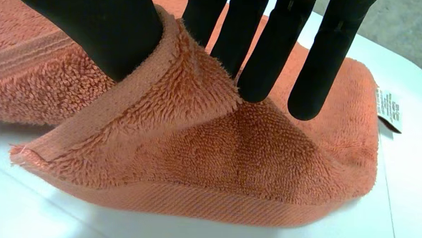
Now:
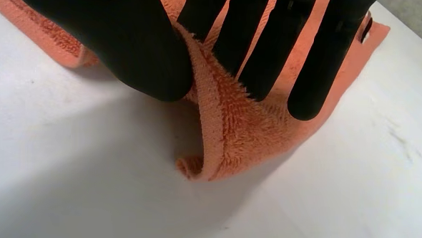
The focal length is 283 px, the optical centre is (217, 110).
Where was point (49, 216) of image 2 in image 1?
out of view
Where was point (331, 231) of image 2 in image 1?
[177, 231]
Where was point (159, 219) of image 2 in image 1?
out of view
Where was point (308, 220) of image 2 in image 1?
[143, 229]
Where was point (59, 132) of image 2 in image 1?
out of view
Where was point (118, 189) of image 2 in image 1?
out of view
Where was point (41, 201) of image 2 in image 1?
out of view
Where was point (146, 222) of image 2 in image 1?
out of view
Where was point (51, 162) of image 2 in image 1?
out of view
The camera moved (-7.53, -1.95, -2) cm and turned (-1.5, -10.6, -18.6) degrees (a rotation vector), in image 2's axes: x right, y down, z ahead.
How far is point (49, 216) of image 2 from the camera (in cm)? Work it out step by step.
In image 1: out of view, so can't triangulate
Depth ≈ 11.3 cm
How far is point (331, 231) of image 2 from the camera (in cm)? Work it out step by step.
In image 1: (177, 231)
Lens distortion: small
With the camera's turn undone = (177, 231) rotated by (1.5, 10.6, 18.6) degrees = (195, 210)
Parallax in x = 195 - 331 = -136 px
Pixels from centre = 195 - 217 = -22 px
Depth = (focal length · move right - pixels from centre · move ahead) / parallax = (283 · (-7.53) - (-22) · (-2)) / (-136) = (-2130.99 - 44) / (-136) = -2174.99 / (-136) = 16.0 cm
